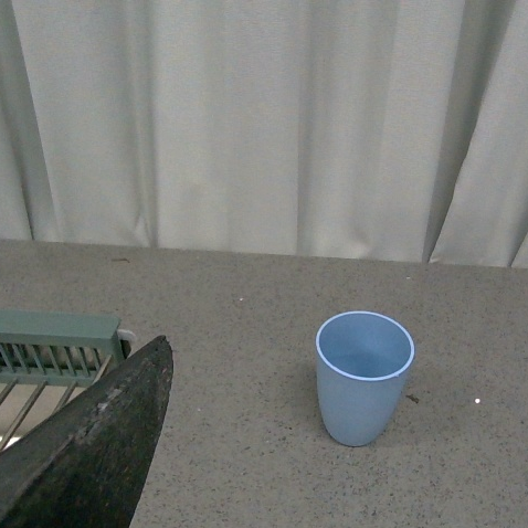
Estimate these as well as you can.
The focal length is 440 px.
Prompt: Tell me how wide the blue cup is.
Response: Roughly 71 mm.

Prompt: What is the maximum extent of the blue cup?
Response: Roughly 115 mm.

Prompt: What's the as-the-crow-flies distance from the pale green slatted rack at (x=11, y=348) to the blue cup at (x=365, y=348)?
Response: Roughly 388 mm.

